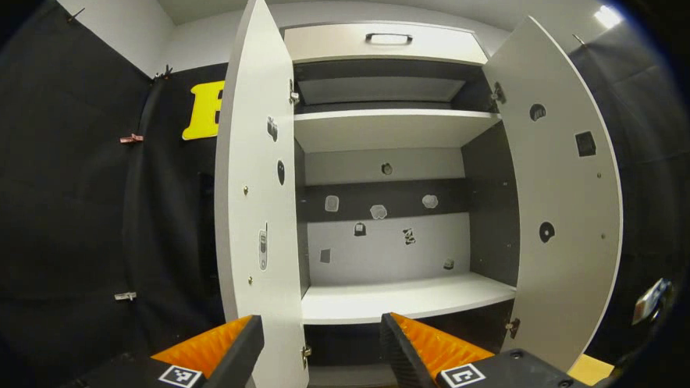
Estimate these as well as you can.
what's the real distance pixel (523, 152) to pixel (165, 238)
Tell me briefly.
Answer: Around 115.7 cm, point to point.
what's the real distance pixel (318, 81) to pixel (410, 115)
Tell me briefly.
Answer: Around 28.6 cm, point to point.
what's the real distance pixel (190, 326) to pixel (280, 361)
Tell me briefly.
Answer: Around 76.0 cm, point to point.
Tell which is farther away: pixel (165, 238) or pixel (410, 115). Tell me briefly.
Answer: pixel (165, 238)
